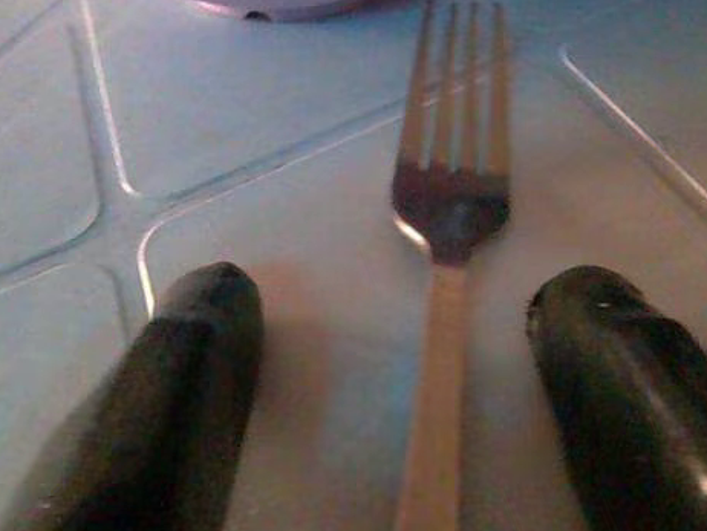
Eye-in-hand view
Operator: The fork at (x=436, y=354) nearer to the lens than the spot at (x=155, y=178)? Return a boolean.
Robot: True
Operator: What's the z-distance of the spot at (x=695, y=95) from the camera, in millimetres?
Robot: 134 mm
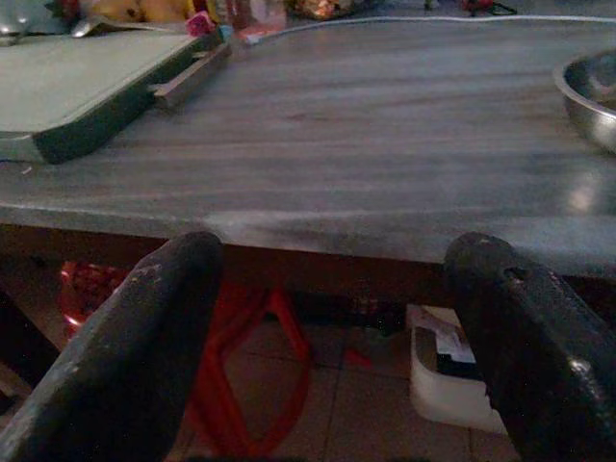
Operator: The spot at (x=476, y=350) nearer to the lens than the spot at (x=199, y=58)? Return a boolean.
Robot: True
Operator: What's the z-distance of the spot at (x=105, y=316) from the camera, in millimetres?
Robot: 63 mm
